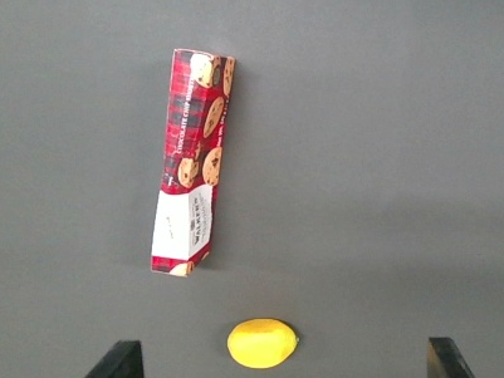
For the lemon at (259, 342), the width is 57 millimetres.
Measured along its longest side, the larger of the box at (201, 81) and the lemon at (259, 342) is the box.
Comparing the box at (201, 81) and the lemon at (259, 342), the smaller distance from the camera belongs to the box.
